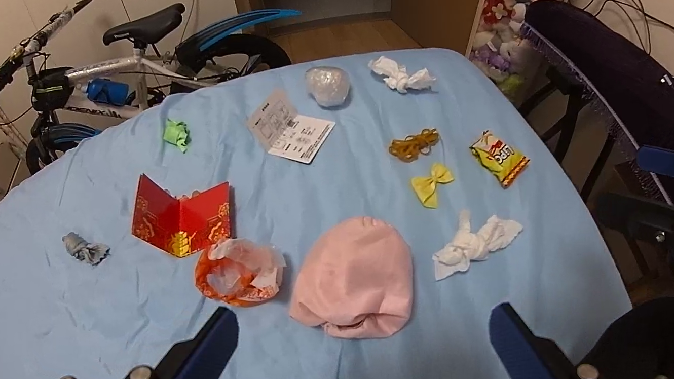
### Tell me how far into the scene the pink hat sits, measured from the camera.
about 11.1 inches

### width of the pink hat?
about 4.3 inches

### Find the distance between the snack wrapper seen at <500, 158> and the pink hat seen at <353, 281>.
about 10.4 inches

